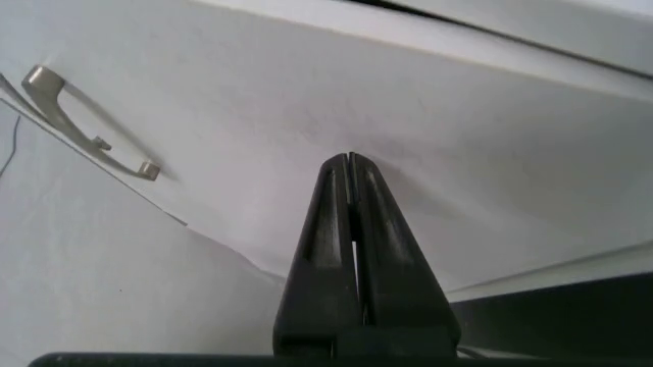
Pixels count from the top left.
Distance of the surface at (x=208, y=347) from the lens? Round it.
Looks like 88cm.
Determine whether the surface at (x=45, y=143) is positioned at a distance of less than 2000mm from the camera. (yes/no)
yes
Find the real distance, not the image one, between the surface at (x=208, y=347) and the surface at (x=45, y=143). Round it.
It's about 85cm.
